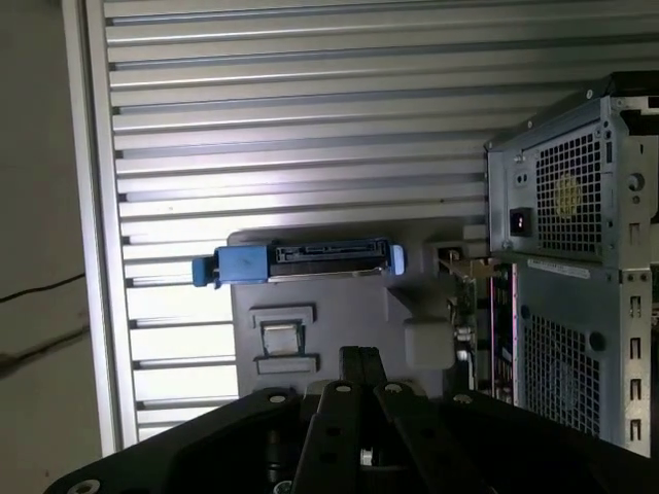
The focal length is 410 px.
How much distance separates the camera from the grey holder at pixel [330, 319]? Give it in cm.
37.3 centimetres
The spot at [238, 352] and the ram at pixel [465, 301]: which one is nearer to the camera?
the ram at pixel [465, 301]
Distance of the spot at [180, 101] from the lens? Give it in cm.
36.9 centimetres
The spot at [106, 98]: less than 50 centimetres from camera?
yes
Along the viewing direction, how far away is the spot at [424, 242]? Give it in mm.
372 millimetres
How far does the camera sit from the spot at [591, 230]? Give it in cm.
25.1 centimetres
